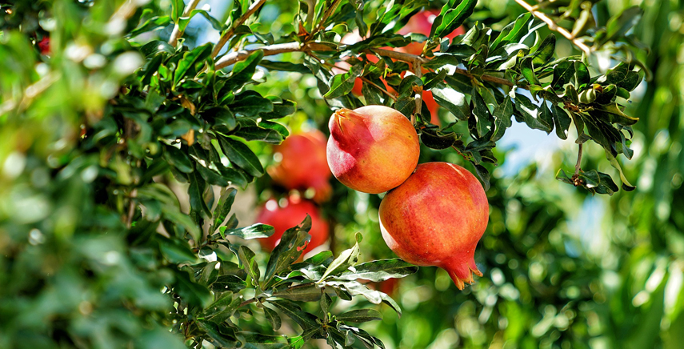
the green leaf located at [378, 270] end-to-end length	62 mm
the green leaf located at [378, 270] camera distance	548 mm
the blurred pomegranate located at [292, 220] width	74 mm
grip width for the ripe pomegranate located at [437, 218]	80 mm
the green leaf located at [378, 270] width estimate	16 mm
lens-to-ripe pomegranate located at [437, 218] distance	532 mm
